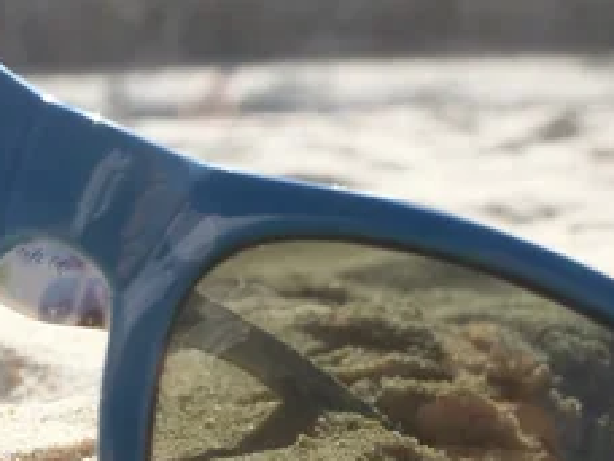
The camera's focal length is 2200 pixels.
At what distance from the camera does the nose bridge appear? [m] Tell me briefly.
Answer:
0.199 m from the camera.
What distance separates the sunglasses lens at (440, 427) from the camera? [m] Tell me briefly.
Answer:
0.206 m.
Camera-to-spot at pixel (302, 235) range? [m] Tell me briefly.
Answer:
Roughly 0.196 m from the viewpoint.
